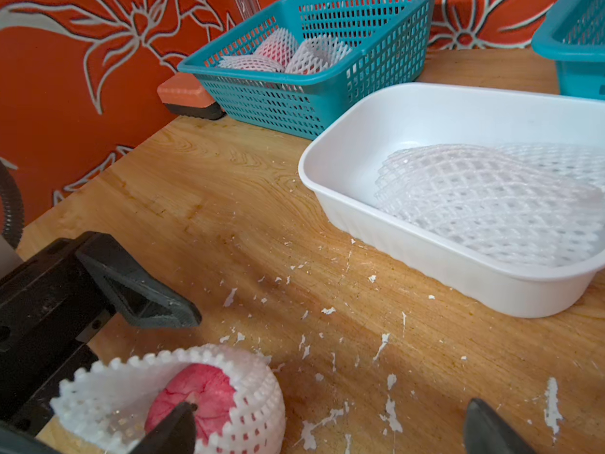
- What is the Euclidean distance between point (x=501, y=109) and point (x=477, y=395)? (in cm) Digits only.
= 22
- Is point (x=477, y=395) nearer to the point the photo was taken from than point (x=508, y=137)?
= yep
- How distant is point (x=53, y=256) from point (x=499, y=45)? (in cm) Digits only.
= 60
- Could you estimate how far point (x=499, y=45) is from the camera? (in cm) Digits only.
= 48
- Which one's further back, point (x=501, y=109) or point (x=53, y=256)?
= point (x=501, y=109)
- Guess how far point (x=36, y=167) is from the lens. (in cm) Digits only.
= 65
- Depth estimate for point (x=4, y=341), please. (in cm) Digits only.
= 17
